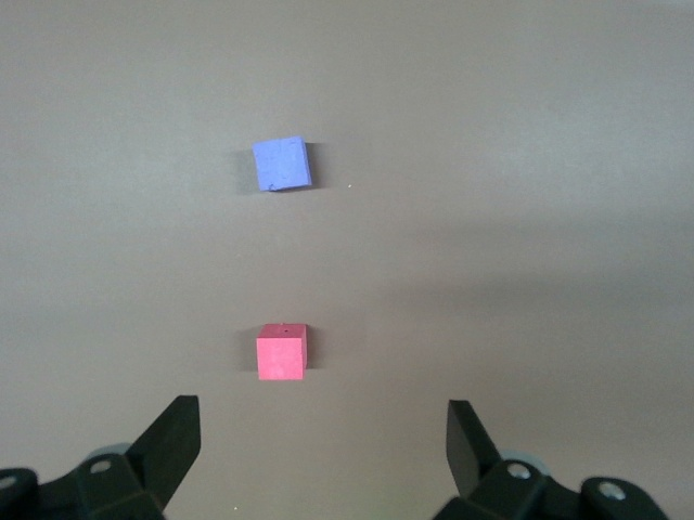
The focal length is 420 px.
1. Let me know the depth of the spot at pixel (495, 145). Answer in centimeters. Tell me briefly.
From the lens, the spot at pixel (495, 145) is about 57 cm away.
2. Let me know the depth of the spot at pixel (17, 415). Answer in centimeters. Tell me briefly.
From the lens, the spot at pixel (17, 415) is about 63 cm away.
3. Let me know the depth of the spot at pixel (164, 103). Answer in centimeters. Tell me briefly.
From the lens, the spot at pixel (164, 103) is about 56 cm away.
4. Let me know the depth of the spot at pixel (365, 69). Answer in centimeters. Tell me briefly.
From the lens, the spot at pixel (365, 69) is about 55 cm away.
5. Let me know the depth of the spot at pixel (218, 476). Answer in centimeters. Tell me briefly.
From the lens, the spot at pixel (218, 476) is about 65 cm away.
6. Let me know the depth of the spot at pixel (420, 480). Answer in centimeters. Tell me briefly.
From the lens, the spot at pixel (420, 480) is about 65 cm away.
